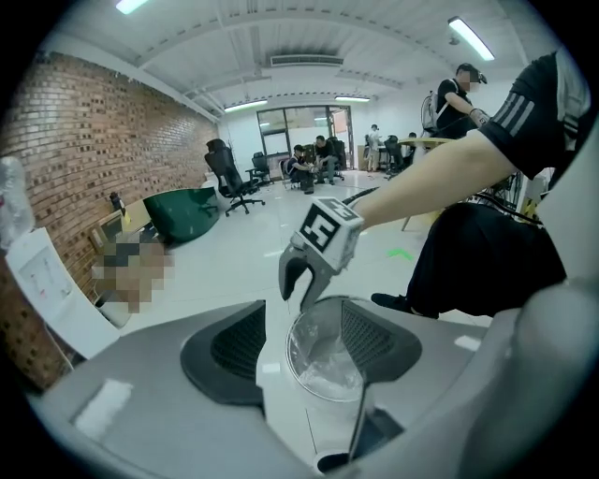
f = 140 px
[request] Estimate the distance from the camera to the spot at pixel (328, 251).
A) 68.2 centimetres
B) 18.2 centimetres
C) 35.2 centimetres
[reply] B)
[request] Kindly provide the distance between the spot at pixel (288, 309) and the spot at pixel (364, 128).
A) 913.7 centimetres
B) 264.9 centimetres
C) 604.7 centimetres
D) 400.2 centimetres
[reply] C)
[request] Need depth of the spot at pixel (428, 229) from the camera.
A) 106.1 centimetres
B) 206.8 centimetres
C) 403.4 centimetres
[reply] A)
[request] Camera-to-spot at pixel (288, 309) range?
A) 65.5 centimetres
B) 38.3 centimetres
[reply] A)
